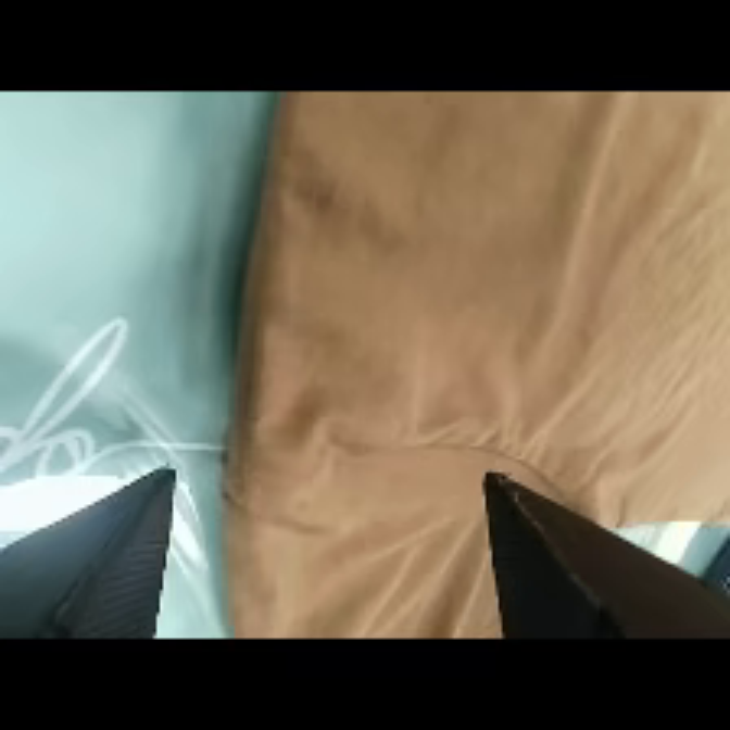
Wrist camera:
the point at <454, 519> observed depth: 302 millimetres
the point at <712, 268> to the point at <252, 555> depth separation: 147 millimetres
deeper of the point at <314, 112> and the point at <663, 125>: The point at <663, 125>
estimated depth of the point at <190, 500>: 195 millimetres
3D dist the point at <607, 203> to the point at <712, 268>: 130 millimetres
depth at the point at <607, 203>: 269 millimetres
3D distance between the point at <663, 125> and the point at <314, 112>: 160 millimetres
